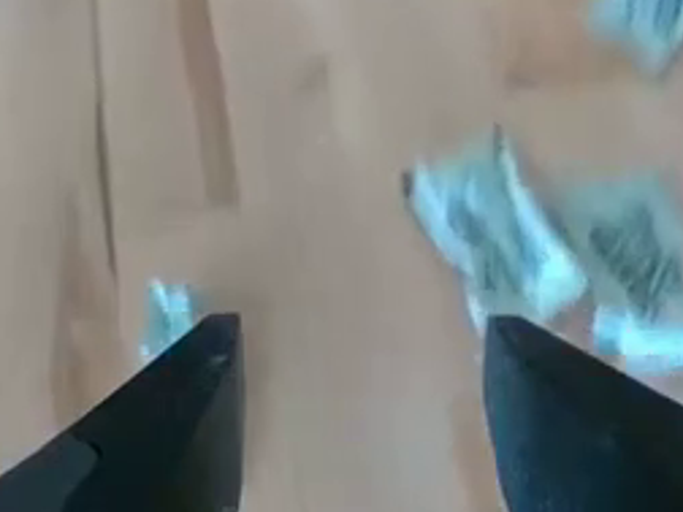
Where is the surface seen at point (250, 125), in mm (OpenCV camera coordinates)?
(-31, -43, 288)

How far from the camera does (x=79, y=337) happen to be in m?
0.266

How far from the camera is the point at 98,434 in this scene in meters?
0.073

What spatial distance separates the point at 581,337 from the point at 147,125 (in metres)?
0.158

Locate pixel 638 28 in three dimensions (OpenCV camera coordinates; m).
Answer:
(0.091, -0.070, 0.272)

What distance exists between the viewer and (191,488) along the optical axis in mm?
74

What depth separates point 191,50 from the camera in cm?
30.8

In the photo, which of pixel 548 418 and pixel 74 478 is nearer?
pixel 74 478

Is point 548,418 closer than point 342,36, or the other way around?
point 548,418

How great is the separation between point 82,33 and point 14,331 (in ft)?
0.392

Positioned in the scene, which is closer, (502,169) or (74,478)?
(74,478)

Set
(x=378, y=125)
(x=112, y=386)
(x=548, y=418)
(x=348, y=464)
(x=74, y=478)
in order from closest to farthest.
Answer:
(x=74, y=478) → (x=548, y=418) → (x=348, y=464) → (x=112, y=386) → (x=378, y=125)

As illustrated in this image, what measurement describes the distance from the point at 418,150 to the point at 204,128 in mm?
73

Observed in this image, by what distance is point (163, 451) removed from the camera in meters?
0.071

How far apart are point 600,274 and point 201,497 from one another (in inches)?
7.09

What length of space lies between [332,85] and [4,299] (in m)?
0.127

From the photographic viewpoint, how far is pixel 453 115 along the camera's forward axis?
0.903ft

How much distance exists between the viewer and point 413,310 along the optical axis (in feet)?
0.818

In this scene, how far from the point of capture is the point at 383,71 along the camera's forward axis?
287 millimetres

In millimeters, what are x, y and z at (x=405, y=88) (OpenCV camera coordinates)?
(20, -54, 283)

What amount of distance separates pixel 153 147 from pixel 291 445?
4.48 inches

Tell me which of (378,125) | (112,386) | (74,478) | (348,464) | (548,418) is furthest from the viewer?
(378,125)

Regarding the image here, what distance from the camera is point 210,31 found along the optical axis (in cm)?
31.1
